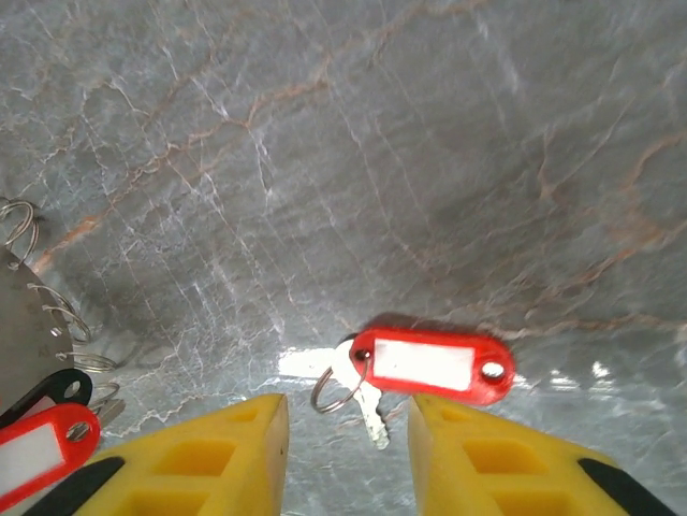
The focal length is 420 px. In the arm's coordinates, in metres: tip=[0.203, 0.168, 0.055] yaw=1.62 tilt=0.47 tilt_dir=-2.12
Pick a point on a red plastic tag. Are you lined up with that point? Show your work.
Red plastic tag: pixel (435, 364)
Where the gripper would land: (396, 349)
Error right in the image ≈ 0.012 m
Error up in the image ≈ -0.004 m
Image right, in the arm's axes = (cos(yaw), sin(yaw)) = (cos(1.62), sin(1.62)) = (-0.049, 0.999)
Image up, in the arm's axes = (-sin(yaw), cos(yaw)) = (-0.999, -0.049)
Move = error right × image right + error up × image up = 0.012 × (-0.049, 0.999) + (-0.004) × (-0.999, -0.049) = (0.003, 0.012) m
New position = tip + move = (0.203, 0.168) + (0.003, 0.012) = (0.206, 0.180) m
Distance to move = √(0.003² + 0.012²) = 0.012 m
Lined up (within 0.02 m)? 0.012 < 0.02, so yes
